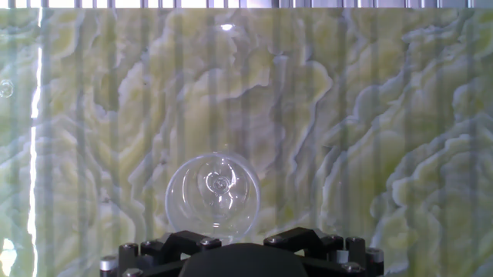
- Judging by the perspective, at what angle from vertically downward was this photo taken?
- roughly 1°
